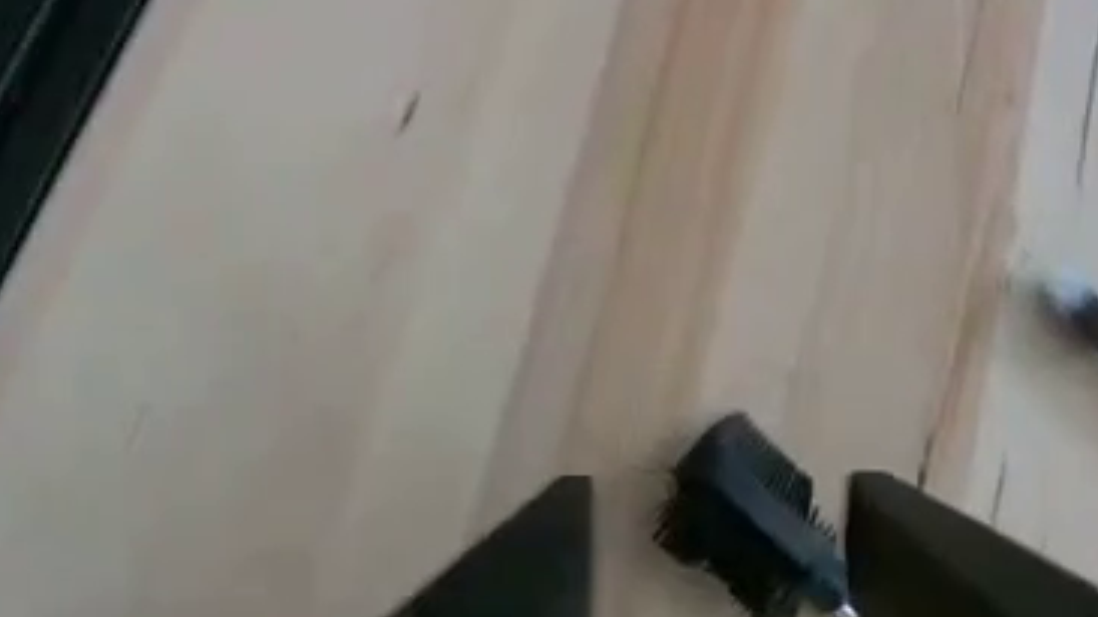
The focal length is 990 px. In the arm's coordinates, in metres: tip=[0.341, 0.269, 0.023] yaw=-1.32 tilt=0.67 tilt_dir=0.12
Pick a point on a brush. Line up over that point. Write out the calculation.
Brush: pixel (744, 531)
Where the gripper would land: (704, 560)
Error right in the picture ~ 0.005 m
Error up in the picture ~ 0.004 m
Picture right, in the arm's axes = (cos(yaw), sin(yaw)) = (cos(-1.32), sin(-1.32)) = (0.248, -0.969)
Picture up, in the arm's axes = (-sin(yaw), cos(yaw)) = (0.969, 0.248)
Move = error right * picture right + error up * picture up = 0.005 * (0.248, -0.969) + 0.004 * (0.969, 0.248) = (0.005, -0.004) m
New position = tip + move = (0.341, 0.269) + (0.005, -0.004) = (0.346, 0.265) m
Distance to move = sqrt(0.005**2 + (-0.004)**2) = 0.006 m
Lined up already (within 0.02 m)? 0.006 < 0.02, so yes
